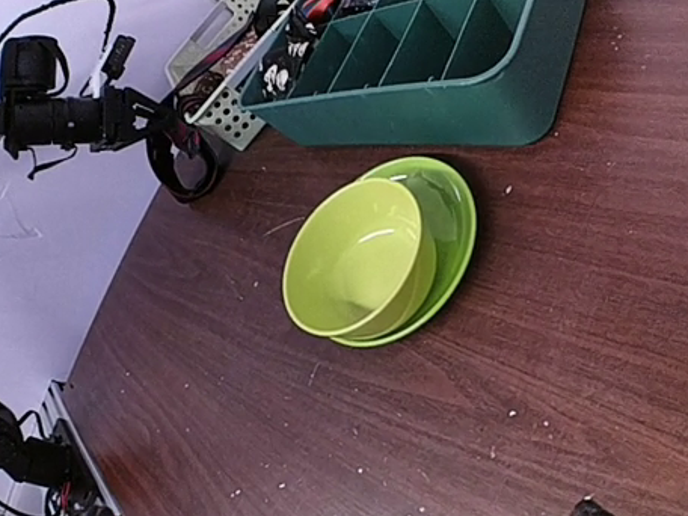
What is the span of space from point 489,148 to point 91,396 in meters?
0.59

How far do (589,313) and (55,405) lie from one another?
0.76 meters

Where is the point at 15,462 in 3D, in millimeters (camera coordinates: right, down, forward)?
(-396, 246, 496)

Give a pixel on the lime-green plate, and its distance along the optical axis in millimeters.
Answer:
[451,218], 344 millimeters

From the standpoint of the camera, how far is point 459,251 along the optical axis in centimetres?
32.4

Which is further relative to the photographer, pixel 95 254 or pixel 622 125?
pixel 95 254

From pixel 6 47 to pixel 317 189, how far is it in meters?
0.39

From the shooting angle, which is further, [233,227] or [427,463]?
[233,227]

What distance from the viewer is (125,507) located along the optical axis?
46.6 centimetres

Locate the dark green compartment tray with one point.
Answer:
[448,46]

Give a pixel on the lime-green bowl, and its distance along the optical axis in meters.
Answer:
[355,260], 0.379 meters

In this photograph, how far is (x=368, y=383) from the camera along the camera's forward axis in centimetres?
34.5

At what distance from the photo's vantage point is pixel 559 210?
0.30m

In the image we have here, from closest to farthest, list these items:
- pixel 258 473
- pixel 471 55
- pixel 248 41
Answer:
pixel 471 55 < pixel 258 473 < pixel 248 41

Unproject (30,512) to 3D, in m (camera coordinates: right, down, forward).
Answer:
(-0.481, 0.390, 0.618)

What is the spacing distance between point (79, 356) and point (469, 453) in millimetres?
649

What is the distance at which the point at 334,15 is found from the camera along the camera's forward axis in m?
0.47

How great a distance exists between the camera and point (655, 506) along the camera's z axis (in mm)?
195

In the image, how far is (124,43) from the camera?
21.58 inches

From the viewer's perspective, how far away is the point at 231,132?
592mm
